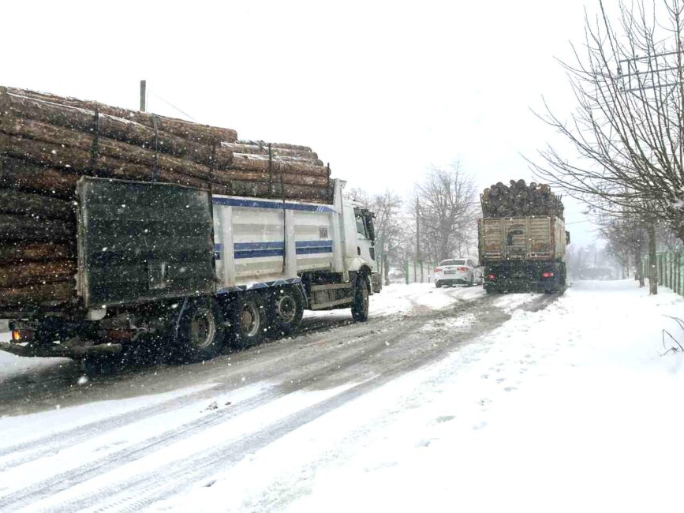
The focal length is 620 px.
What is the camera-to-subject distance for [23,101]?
6.95 m

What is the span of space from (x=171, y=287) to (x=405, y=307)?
1080cm

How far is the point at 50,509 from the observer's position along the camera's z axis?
3.77 meters

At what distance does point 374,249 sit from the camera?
16253 millimetres

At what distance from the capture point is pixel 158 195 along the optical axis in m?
8.54

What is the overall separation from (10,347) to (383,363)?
502 centimetres

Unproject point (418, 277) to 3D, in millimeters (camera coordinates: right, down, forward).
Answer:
(8390, 2306, 68964)

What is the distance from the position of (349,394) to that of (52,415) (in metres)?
3.11

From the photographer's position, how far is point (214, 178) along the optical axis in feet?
32.2

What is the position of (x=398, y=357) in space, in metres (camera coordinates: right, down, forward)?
(0.83, 1.50, 9.34)

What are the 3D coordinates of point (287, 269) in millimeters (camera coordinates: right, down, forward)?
(-1027, 245, 11642)

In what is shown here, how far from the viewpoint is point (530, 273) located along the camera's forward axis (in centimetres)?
2353

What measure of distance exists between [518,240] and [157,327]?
58.1ft

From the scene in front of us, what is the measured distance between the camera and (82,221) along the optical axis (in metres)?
7.42

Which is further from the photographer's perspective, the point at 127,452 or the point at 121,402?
the point at 121,402

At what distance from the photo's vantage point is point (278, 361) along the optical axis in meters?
9.21

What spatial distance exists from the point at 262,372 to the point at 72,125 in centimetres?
398

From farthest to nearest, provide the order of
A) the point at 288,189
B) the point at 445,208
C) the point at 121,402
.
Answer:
the point at 445,208 > the point at 288,189 > the point at 121,402

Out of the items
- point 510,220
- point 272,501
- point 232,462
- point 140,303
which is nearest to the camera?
point 272,501

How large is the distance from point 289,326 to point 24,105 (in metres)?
6.57

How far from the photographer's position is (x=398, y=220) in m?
72.2

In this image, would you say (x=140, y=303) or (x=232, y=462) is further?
(x=140, y=303)
